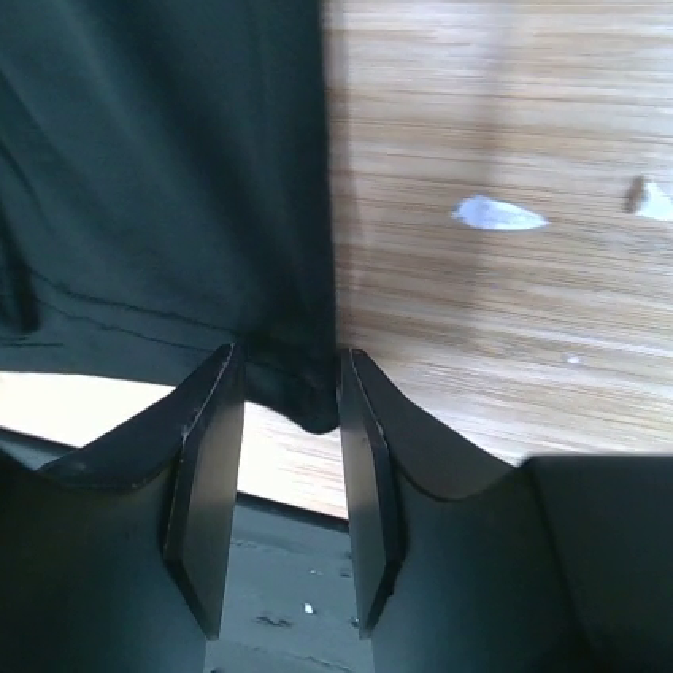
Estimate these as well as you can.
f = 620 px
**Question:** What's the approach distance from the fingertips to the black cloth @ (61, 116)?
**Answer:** Around 4.7 cm

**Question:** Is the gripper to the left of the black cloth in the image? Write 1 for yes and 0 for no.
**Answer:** 0

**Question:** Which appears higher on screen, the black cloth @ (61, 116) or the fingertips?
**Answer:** The black cloth @ (61, 116)

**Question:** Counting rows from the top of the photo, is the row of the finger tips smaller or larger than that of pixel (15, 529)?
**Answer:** Smaller

